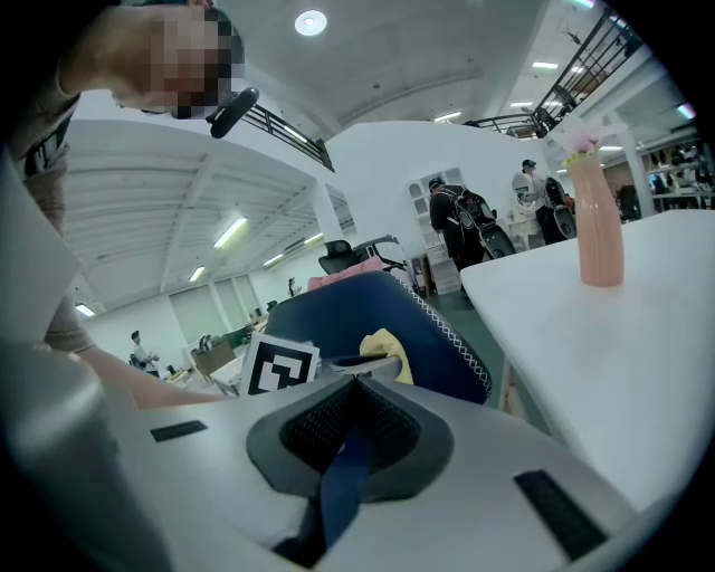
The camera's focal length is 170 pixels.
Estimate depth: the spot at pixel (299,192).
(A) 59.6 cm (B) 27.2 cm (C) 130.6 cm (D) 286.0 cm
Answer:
(D)
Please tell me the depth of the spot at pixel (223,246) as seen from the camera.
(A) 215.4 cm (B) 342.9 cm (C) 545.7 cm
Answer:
(B)
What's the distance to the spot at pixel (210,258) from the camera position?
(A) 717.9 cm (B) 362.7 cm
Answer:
(B)
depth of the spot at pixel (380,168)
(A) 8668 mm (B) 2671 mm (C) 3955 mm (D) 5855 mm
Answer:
(B)
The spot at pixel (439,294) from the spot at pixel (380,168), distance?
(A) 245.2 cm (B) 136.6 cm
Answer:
(A)
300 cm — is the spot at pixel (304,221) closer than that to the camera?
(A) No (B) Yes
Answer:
(A)
